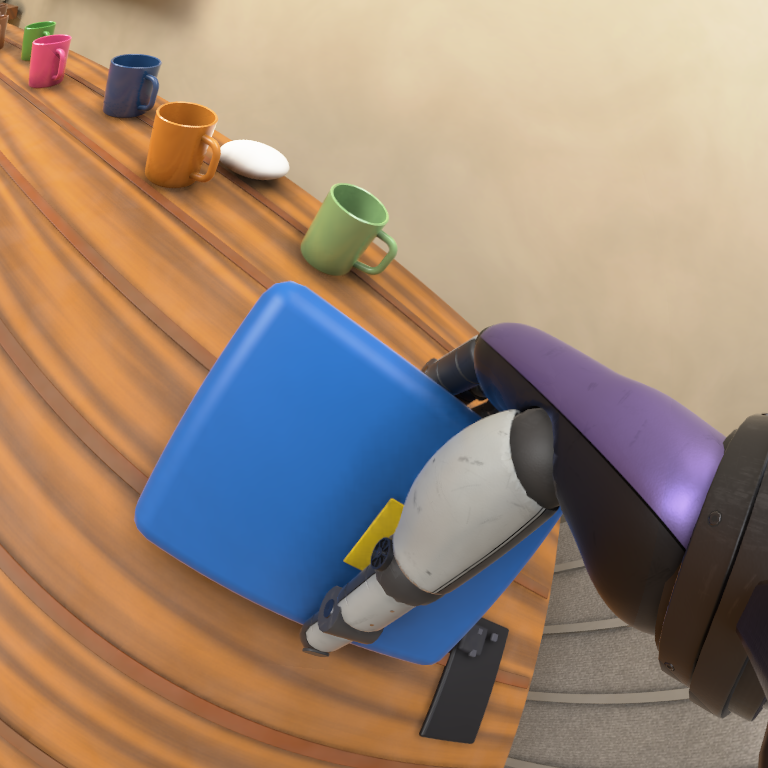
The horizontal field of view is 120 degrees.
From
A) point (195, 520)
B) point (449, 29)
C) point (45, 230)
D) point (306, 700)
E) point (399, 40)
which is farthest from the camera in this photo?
point (399, 40)

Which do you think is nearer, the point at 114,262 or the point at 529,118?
the point at 114,262

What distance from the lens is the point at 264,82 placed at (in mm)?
646

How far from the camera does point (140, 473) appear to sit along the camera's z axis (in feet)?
0.788

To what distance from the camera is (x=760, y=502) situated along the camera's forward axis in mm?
43

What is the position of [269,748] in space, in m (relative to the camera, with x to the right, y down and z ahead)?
(-0.092, 0.292, 0.178)

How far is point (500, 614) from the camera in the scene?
36.1cm

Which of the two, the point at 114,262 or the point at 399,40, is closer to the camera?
the point at 114,262

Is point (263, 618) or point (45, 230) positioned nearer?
point (263, 618)

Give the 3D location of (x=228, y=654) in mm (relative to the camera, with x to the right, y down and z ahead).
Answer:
(-120, 209, 211)

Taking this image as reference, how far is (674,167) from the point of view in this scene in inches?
18.77

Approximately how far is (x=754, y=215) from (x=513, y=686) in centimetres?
97.4

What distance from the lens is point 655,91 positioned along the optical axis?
395 mm

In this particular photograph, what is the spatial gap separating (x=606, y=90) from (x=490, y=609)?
34.43 inches

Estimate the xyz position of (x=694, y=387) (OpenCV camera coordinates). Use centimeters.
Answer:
(85.5, 1.0, 75.5)

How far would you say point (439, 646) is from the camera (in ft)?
0.740

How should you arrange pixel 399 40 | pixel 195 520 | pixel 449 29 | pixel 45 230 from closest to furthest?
pixel 195 520 < pixel 45 230 < pixel 449 29 < pixel 399 40

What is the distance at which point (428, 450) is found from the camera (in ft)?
0.674

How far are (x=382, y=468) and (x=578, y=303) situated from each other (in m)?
0.770

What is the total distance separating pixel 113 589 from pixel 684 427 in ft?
1.097

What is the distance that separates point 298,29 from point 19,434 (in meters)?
0.913

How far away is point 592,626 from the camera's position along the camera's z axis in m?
0.823

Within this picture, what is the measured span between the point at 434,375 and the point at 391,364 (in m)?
0.074
